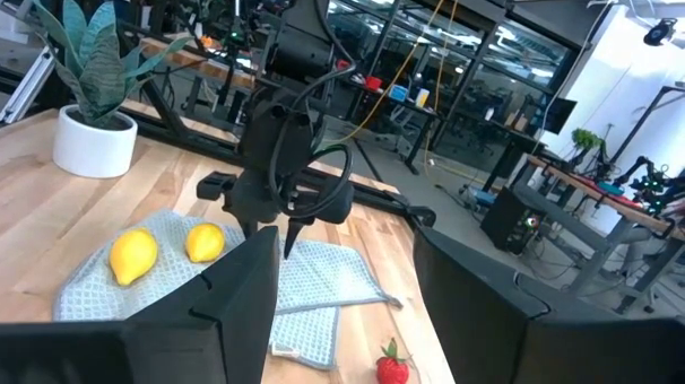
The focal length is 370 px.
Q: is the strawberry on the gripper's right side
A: yes
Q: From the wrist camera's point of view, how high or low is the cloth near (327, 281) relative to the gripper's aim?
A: 247mm down
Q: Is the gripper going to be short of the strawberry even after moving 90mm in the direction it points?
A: yes
